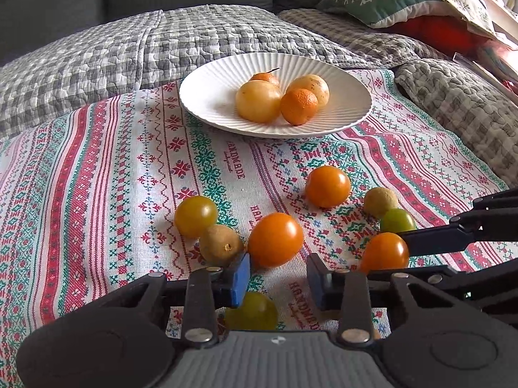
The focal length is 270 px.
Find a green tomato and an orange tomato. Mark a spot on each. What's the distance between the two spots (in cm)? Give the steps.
Green tomato: at (397, 220), depth ~ 17.8 cm
Orange tomato: at (277, 238), depth ~ 15.9 cm
Offset across the image ~ 8.7 cm
Depth offset = 17.8 - 15.9 = 1.9 cm
Distance = sqrt(offset across the image**2 + depth offset**2) = sqrt(8.7**2 + 1.9**2) = 8.9 cm
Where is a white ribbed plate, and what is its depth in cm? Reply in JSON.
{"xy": [209, 90], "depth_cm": 28.4}
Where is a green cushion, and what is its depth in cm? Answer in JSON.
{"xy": [382, 0], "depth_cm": 42.9}
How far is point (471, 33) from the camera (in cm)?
41.6
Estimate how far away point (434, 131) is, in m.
0.310
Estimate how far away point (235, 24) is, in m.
0.409
